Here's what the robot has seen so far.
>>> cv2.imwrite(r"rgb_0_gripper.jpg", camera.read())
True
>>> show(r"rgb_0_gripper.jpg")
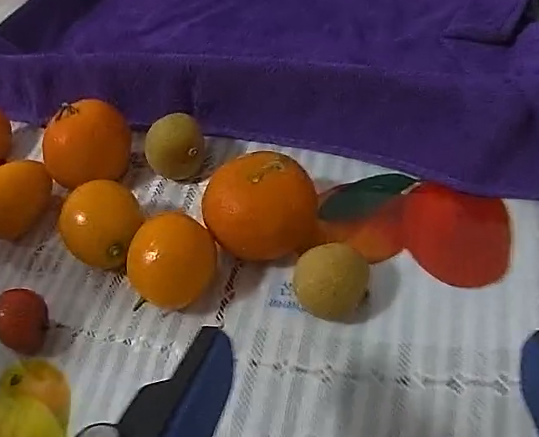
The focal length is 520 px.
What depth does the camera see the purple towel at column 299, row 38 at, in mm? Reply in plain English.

The purple towel at column 299, row 38 lies at roughly 278 millimeters from the camera.

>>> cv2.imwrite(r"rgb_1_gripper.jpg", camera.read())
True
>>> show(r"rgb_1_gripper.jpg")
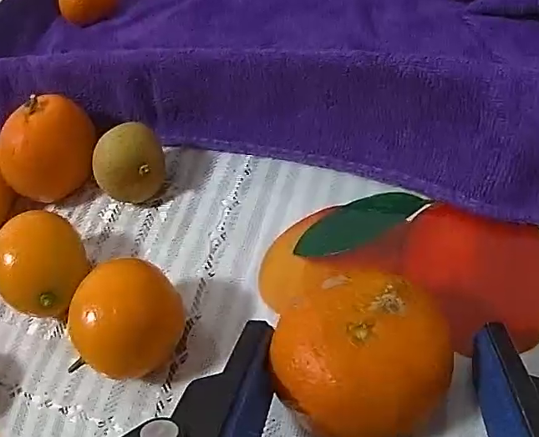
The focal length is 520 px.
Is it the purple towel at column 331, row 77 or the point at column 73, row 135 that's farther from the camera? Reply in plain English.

Of the two, the purple towel at column 331, row 77 and the point at column 73, row 135, the farther is the point at column 73, row 135.

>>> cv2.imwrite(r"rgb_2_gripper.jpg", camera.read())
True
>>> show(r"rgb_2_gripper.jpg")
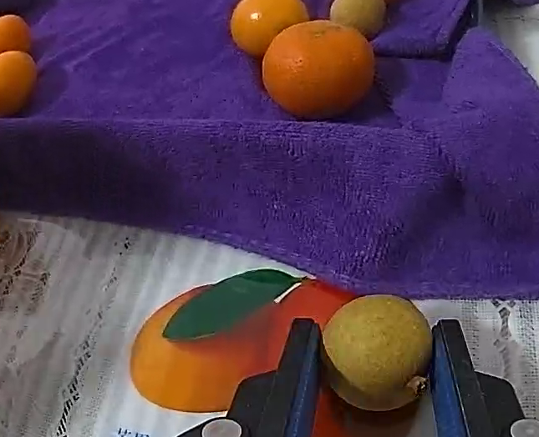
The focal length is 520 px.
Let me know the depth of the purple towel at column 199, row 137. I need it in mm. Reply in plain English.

The depth at the purple towel at column 199, row 137 is 145 millimeters.

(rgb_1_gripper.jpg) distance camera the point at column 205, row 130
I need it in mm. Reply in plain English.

The point at column 205, row 130 is at a depth of 186 millimeters.

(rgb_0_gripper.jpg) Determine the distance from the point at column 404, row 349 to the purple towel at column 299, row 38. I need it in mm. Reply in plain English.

The 3D distance between the point at column 404, row 349 and the purple towel at column 299, row 38 comes to 190 millimeters.

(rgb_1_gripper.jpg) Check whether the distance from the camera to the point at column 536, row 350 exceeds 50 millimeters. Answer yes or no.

Yes

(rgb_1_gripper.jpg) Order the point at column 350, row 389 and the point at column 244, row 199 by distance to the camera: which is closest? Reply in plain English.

In the depth comparison of the point at column 350, row 389 and the point at column 244, row 199, the closer one is the point at column 350, row 389.

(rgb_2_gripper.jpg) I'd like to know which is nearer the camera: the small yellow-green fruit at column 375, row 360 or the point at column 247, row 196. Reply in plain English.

Measured from the camera, the closer of the small yellow-green fruit at column 375, row 360 and the point at column 247, row 196 is the small yellow-green fruit at column 375, row 360.

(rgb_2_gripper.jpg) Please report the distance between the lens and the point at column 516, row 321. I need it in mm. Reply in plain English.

The camera sees the point at column 516, row 321 at a depth of 125 millimeters.

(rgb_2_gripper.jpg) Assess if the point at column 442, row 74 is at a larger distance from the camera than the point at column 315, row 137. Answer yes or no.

Yes

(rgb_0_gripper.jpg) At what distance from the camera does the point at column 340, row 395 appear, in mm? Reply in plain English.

In camera coordinates, the point at column 340, row 395 has a depth of 152 millimeters.

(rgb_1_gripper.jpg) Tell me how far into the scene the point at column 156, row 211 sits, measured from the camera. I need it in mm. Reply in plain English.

The distance from the camera to the point at column 156, row 211 comes out to 179 millimeters.

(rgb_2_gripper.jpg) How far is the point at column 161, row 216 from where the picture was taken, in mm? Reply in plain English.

Judging by eye, the point at column 161, row 216 is 169 millimeters from the camera.

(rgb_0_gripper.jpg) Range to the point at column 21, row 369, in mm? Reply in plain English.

The camera sees the point at column 21, row 369 at a depth of 174 millimeters.

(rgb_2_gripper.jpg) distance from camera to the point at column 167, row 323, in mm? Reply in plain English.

The distance from the camera to the point at column 167, row 323 comes out to 151 millimeters.

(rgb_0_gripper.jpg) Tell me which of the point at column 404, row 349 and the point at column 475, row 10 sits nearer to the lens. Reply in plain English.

When the point at column 404, row 349 and the point at column 475, row 10 are compared by distance to the camera, the closer is the point at column 404, row 349.

